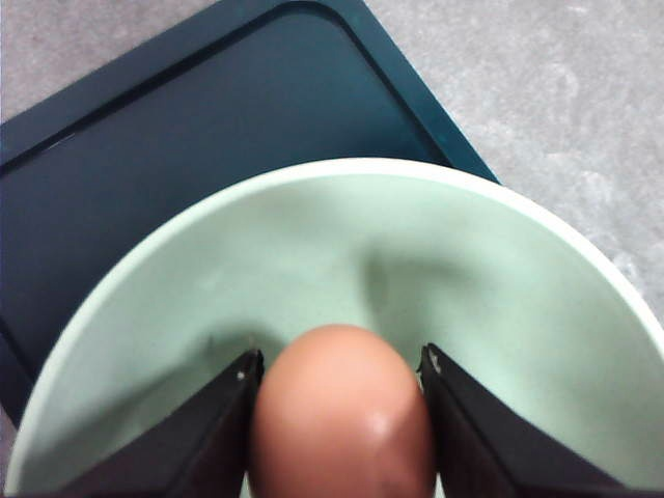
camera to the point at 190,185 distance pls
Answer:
15.4 centimeters.
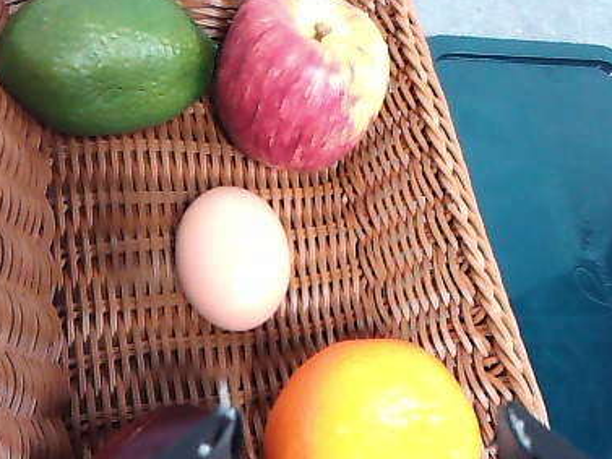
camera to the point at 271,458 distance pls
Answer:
25.8 centimeters.
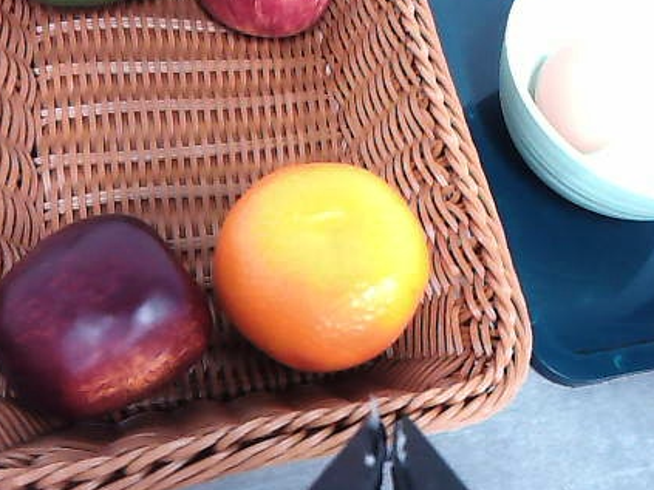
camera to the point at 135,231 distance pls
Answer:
23.2 centimeters.
